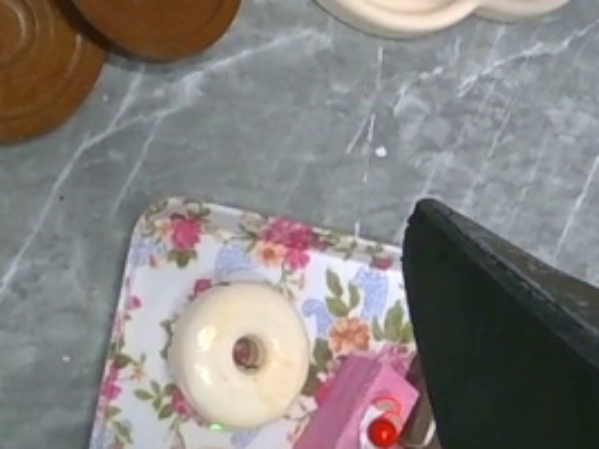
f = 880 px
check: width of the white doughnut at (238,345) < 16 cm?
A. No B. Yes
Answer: B
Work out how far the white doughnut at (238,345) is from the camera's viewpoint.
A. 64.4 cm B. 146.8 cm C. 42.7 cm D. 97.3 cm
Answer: C
